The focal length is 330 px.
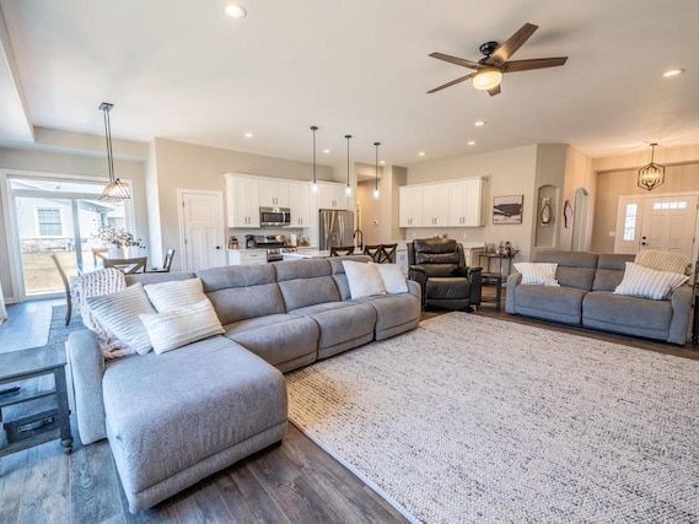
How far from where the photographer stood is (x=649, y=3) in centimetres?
234

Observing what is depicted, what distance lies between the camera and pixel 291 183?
719cm

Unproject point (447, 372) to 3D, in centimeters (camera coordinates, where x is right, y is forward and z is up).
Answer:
(85, 291, -96)

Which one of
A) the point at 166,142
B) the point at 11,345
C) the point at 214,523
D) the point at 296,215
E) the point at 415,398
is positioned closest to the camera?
the point at 214,523

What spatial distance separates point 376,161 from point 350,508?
7.04 m

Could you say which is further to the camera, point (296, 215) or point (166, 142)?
point (296, 215)

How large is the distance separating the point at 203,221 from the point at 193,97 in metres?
2.76

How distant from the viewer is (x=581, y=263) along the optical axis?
15.3 feet

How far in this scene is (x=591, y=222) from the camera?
27.4ft

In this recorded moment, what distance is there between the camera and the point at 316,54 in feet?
9.73

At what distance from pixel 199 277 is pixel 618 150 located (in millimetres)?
8408

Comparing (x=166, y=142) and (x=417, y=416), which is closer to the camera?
(x=417, y=416)

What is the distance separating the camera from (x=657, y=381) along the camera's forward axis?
2742mm

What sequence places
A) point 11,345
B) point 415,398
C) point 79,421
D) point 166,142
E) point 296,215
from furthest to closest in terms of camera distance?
point 296,215 > point 166,142 > point 11,345 > point 415,398 > point 79,421

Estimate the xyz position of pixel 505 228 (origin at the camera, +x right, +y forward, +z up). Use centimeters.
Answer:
(326, 699, 69)

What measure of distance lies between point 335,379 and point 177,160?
16.4 feet

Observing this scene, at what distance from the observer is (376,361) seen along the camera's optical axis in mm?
3139

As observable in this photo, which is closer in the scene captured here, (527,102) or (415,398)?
(415,398)

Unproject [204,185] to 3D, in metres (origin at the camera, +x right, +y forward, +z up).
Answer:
(-2.70, 6.16, 1.42)

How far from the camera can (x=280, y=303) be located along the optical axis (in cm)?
335

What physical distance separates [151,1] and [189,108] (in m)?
2.08

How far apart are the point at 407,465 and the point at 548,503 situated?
66 centimetres

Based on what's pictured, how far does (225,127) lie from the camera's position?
500 centimetres
